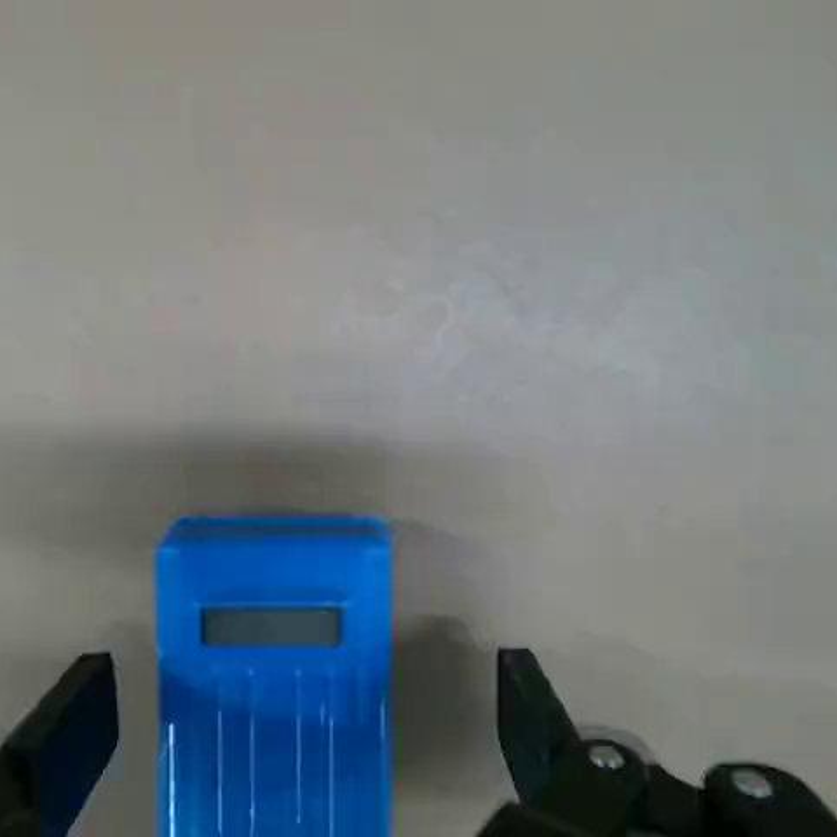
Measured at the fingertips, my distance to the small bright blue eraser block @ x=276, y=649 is 1.3cm.
